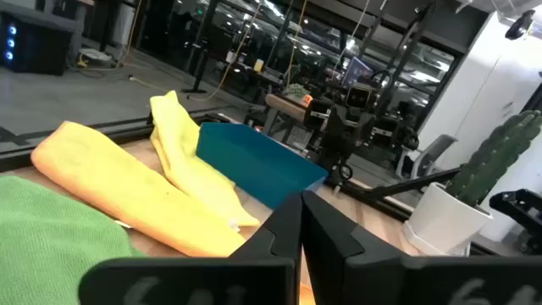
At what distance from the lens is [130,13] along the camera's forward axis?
428.6 centimetres

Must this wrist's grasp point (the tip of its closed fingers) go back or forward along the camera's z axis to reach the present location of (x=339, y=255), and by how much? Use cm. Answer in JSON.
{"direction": "back", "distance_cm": 4.9}

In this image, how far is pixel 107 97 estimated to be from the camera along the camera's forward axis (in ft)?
10.037

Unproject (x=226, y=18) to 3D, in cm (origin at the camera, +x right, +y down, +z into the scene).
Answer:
(-75.9, -222.0, 441.8)

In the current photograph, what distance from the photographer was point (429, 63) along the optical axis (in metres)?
4.570

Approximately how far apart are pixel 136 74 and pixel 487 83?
5.648 meters

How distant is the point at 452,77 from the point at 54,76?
5.629 m

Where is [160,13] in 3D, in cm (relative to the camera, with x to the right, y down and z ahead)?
(-194.2, -244.5, 467.5)

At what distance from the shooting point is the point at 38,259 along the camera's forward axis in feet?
0.757

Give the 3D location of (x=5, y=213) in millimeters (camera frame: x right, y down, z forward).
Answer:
(-258, 56, 262)

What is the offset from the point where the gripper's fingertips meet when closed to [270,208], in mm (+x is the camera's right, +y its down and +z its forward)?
(-15, 79, 393)

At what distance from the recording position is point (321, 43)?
4.376m

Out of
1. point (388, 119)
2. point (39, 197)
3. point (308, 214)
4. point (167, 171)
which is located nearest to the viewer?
point (308, 214)

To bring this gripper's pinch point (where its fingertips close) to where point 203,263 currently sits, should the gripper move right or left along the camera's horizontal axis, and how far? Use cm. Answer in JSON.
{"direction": "left", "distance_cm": 1.9}

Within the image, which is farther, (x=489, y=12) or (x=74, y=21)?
(x=489, y=12)

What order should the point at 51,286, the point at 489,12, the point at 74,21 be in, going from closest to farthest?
the point at 51,286, the point at 74,21, the point at 489,12

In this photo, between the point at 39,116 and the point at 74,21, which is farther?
the point at 74,21

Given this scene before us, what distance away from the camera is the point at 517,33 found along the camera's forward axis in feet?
13.729

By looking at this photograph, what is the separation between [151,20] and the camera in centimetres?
473.2

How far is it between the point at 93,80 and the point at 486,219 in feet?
13.073

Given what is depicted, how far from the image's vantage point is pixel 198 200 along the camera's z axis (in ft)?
1.347

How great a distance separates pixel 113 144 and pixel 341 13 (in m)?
4.618

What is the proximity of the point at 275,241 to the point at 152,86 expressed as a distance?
453.5cm

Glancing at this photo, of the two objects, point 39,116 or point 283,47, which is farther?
point 283,47

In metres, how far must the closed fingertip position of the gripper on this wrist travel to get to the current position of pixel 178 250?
0.255

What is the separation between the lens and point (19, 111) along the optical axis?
6.810 ft
